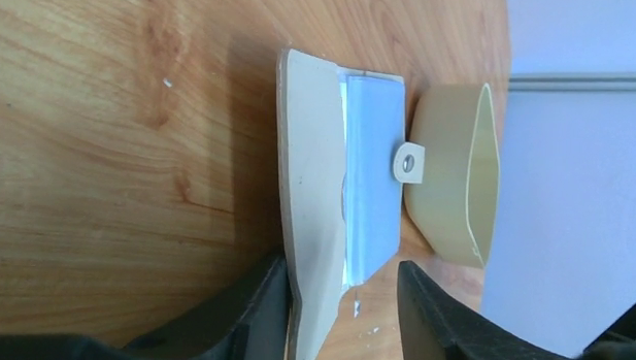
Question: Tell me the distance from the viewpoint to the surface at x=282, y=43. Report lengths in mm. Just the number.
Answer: 157

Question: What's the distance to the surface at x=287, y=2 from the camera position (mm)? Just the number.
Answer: 157

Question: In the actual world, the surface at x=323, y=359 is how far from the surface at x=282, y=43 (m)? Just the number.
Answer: 0.14

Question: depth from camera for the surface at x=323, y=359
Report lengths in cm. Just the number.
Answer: 20

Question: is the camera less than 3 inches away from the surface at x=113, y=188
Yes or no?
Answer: No.

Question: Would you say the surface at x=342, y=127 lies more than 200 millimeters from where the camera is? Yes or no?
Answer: No.

